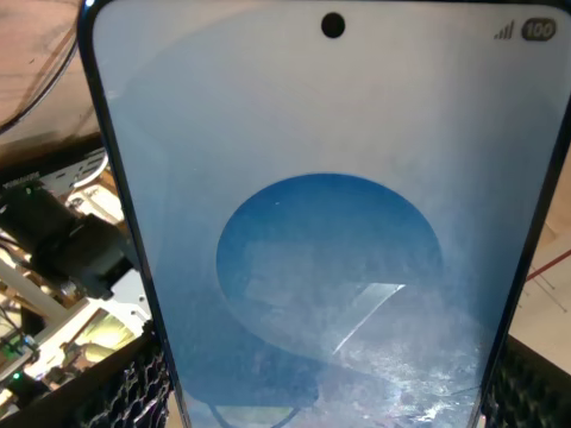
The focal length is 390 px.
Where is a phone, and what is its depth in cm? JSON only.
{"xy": [339, 132], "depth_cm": 6.5}
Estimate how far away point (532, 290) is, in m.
3.467
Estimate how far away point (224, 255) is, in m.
0.077
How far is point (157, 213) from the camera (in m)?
0.073
